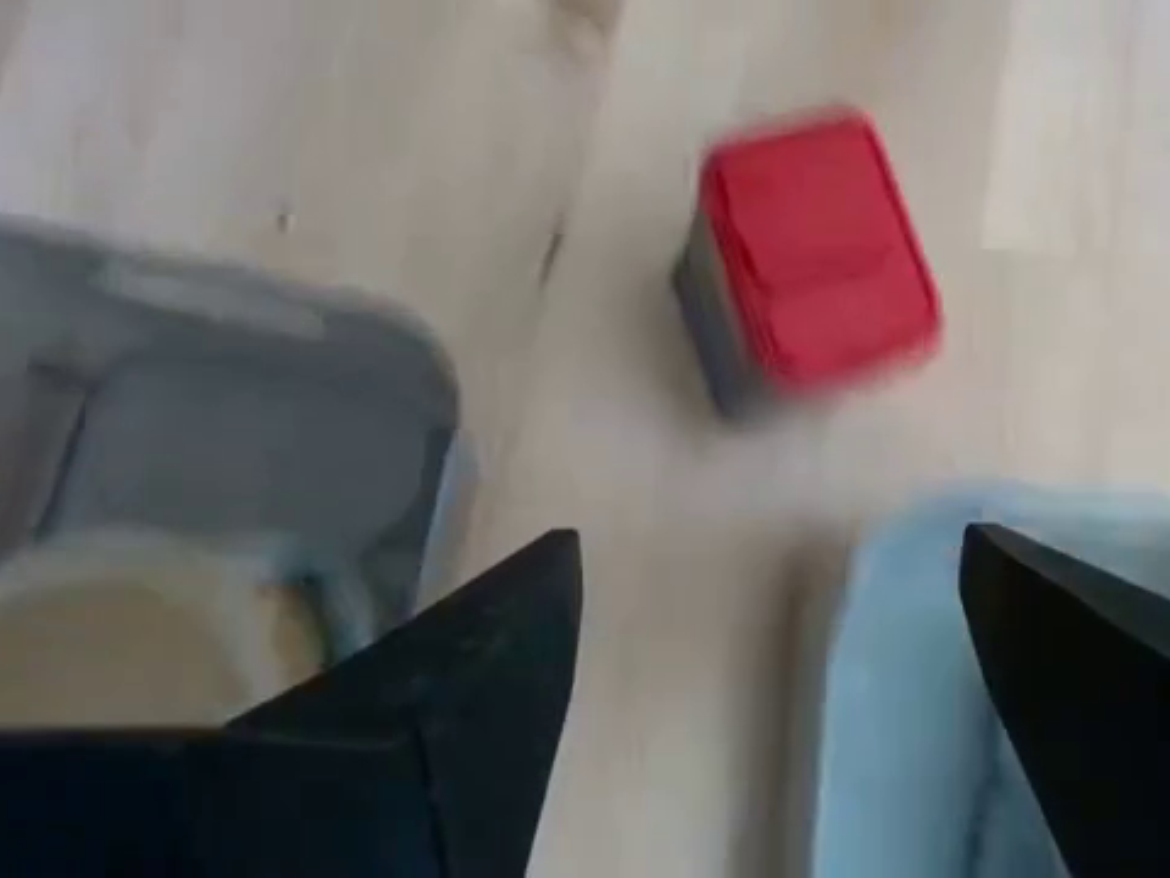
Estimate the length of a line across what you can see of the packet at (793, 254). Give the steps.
Physical span ~ 6.0 cm
Endpoints: (750, 129), (840, 389)
Span in the image = sqrt((840 - 750)**2 + (389 - 129)**2) = 275 px
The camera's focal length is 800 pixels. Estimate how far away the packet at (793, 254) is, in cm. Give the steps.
Distance from the camera = focal length * physical span / span in the image = 800 * 6.0 / 275 = 17.5 cm
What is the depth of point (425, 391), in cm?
25.4
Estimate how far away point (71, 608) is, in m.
0.127
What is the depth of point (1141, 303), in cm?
28.5
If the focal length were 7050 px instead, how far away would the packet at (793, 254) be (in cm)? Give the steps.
Distance from the camera = focal length * physical span / span in the image = 7050 * 6.0 / 275 = 153.8 cm
